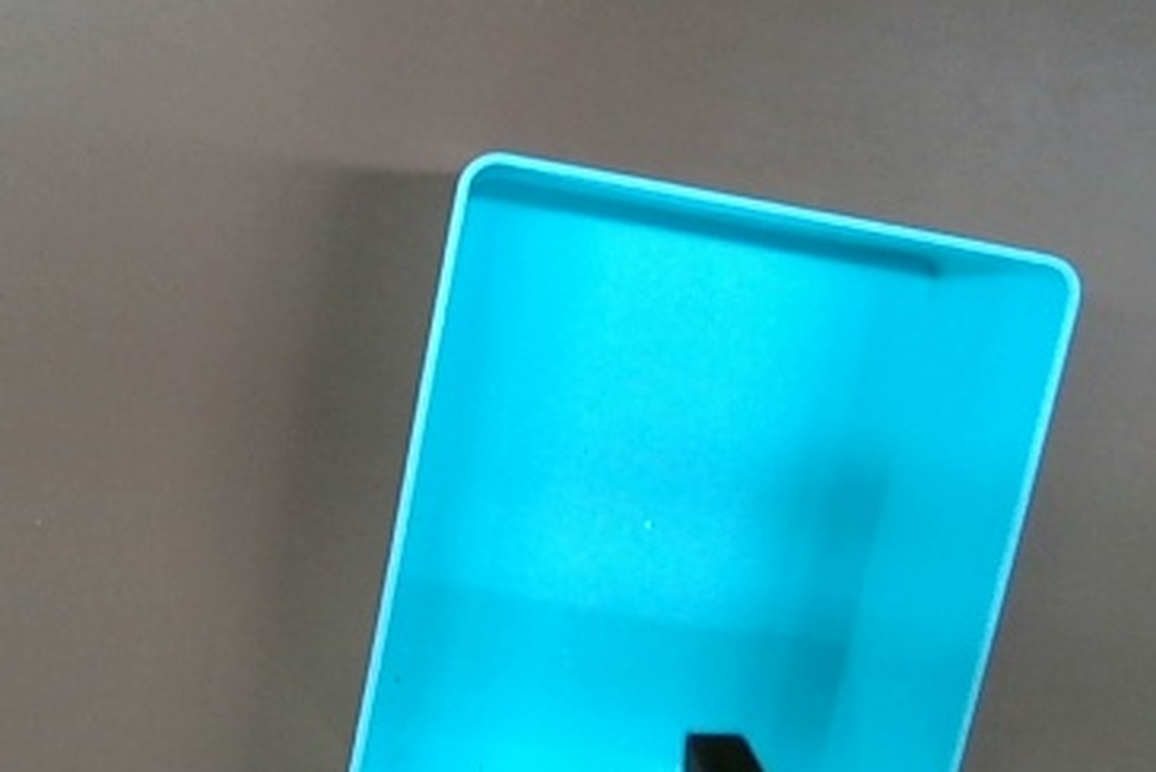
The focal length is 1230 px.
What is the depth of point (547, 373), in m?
0.569
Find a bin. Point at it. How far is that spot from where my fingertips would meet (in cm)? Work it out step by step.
Where the fingertips would meet: at (333, 754), depth ≈ 16.4 cm
Bin: at (709, 589), depth ≈ 58.4 cm
Ahead = object depth - fingertip depth = 58.4 - 16.4 = 42.0 cm
Right of the fingertips ≈ 15.2 cm
Down from the fingertips ≈ 7.5 cm
Straight-line distance = √(ahead² + right² + down²) = √(42.0² + 15.2² + 7.5²) = 45.3 cm
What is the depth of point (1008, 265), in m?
0.485
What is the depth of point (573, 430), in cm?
57.3
